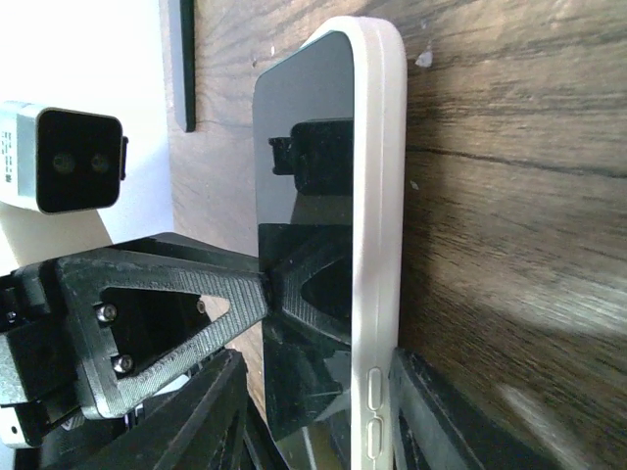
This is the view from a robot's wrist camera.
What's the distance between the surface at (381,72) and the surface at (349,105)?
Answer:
0.4 inches
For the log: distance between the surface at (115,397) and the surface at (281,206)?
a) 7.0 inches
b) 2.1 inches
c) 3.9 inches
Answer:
c) 3.9 inches
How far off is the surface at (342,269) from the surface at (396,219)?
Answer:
0.7 inches
